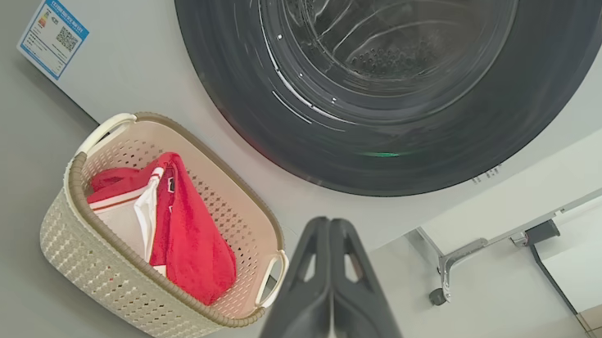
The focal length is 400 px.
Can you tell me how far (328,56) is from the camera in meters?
0.534

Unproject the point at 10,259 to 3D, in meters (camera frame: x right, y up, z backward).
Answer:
(-0.315, -0.099, -0.439)

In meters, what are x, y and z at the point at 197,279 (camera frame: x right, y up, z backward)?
(-0.131, -0.143, -0.515)

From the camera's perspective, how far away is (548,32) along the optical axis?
1.379ft

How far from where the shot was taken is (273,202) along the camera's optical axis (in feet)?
2.046

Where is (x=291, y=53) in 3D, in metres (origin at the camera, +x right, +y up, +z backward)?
(-0.010, 0.152, -0.534)

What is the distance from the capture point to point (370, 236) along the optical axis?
59.5cm

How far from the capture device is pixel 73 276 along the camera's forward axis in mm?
461

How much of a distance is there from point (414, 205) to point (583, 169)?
819 mm

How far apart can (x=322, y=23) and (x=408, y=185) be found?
9.35 inches

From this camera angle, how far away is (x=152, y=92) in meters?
0.574

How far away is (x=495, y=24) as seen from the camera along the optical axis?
1.477ft

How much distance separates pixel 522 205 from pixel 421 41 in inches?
34.99

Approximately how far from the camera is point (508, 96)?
1.507 ft

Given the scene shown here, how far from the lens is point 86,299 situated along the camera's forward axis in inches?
19.31

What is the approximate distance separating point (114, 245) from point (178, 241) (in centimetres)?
9.6

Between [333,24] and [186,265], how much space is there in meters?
0.362

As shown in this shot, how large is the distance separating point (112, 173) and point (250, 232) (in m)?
0.200
